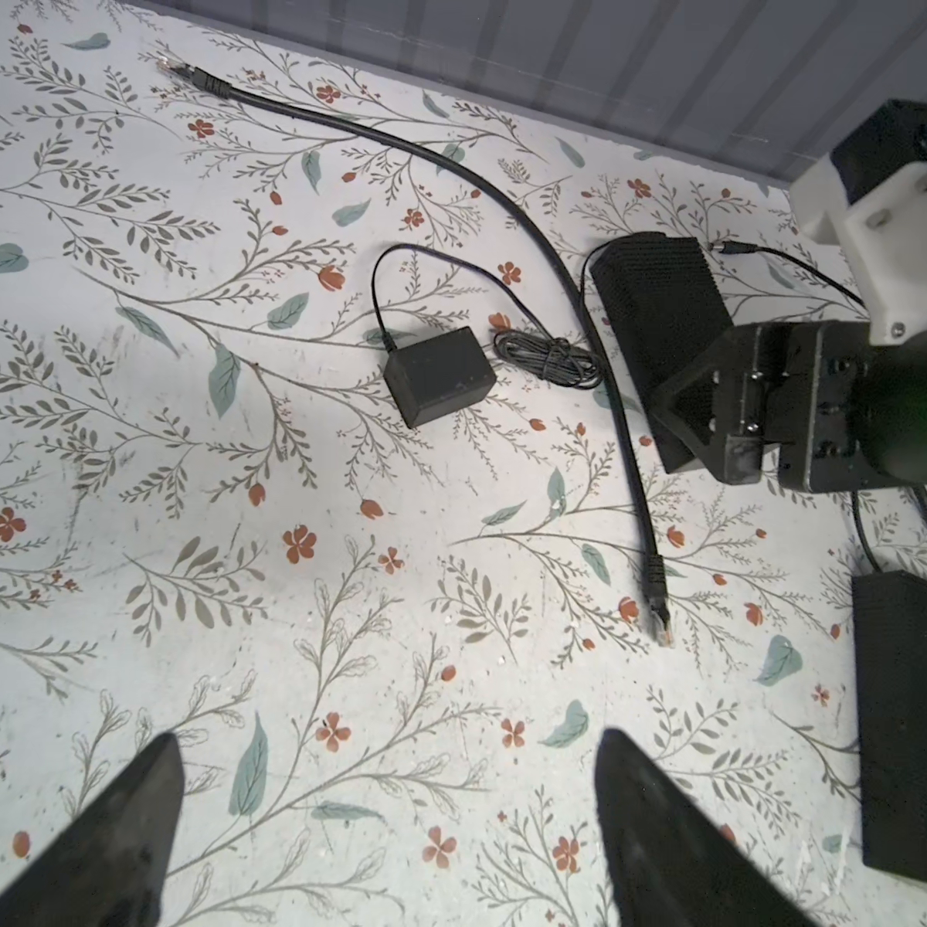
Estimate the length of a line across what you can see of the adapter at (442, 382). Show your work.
Actual size ≈ 3.8 cm
Edges: (425, 340), (454, 412)
Size in the image = √((454 − 425)² + (412 − 340)²) = 78 px
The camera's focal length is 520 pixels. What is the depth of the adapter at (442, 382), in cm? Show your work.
Distance from the camera = focal length × actual size ÷ size in the image = 520 × 3.8 ÷ 78 = 25.3 cm
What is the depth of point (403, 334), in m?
0.306
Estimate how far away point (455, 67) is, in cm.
41.4
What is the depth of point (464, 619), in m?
0.255
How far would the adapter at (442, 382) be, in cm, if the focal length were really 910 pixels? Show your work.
Distance from the camera = focal length × actual size ÷ size in the image = 910 × 3.8 ÷ 78 = 44.3 cm
